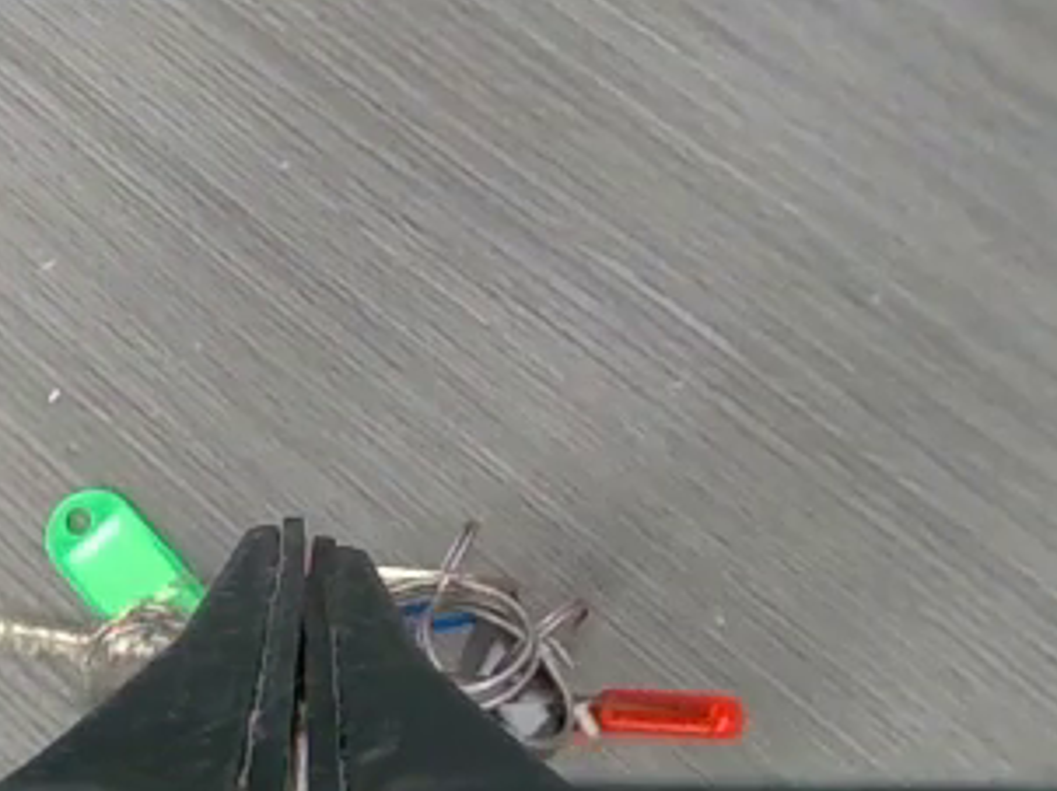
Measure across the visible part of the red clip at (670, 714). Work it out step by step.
True span ≈ 3.3 cm
Opposite edges: (586, 711), (743, 717)
Span in pixels = sqrt((743 - 586)^2 + (717 - 711)^2) = 157 px
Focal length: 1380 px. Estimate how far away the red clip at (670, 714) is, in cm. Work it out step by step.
Depth = focal length * true span / span in pixels = 1380 * 3.3 / 157 = 29.0 cm
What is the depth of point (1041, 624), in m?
0.289
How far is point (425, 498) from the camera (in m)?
0.308
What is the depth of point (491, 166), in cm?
32.4
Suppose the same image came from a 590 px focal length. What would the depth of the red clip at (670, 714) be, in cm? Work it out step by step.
Depth = focal length * true span / span in pixels = 590 * 3.3 / 157 = 12.4 cm
